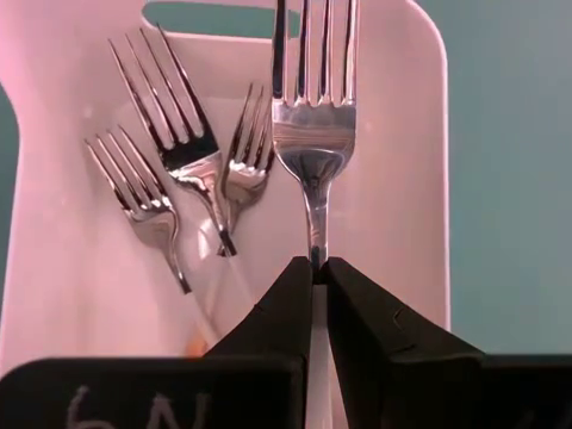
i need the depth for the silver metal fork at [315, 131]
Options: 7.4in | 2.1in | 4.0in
4.0in
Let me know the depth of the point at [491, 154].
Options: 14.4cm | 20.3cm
20.3cm
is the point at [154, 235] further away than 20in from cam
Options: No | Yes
No
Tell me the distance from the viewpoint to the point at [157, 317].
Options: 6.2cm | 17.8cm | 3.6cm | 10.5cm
17.8cm
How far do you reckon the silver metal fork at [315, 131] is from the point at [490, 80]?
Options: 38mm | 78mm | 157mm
157mm
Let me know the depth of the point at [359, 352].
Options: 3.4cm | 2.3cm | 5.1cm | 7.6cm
7.6cm
